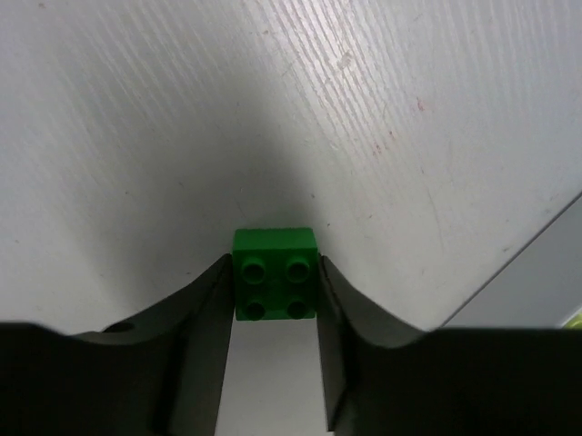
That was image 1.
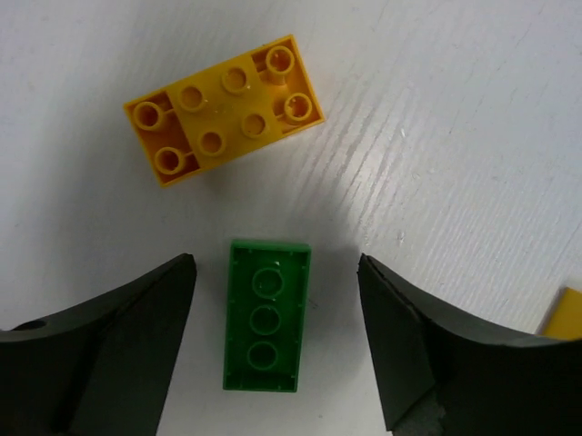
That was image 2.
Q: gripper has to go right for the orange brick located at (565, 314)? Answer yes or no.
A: Yes
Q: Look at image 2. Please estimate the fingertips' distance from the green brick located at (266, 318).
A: Approximately 0.9 inches
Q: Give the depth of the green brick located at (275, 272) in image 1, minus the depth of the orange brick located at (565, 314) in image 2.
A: -1.0 inches
